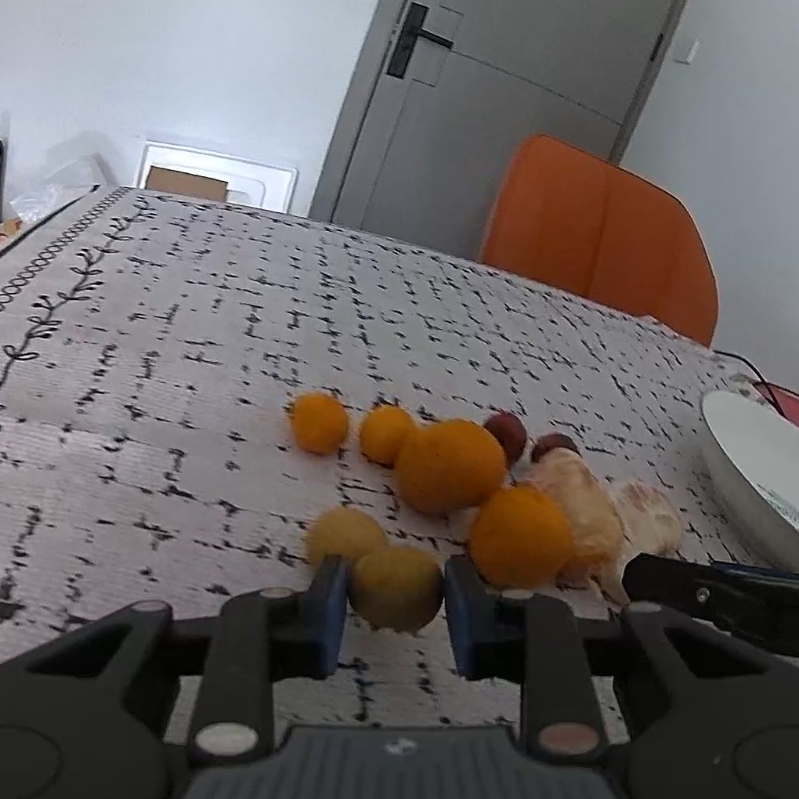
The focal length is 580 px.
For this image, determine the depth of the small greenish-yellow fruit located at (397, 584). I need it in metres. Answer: 0.132 metres.
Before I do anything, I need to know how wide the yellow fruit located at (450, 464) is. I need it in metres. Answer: 0.043 metres.
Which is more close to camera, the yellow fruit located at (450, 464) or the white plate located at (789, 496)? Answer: The yellow fruit.
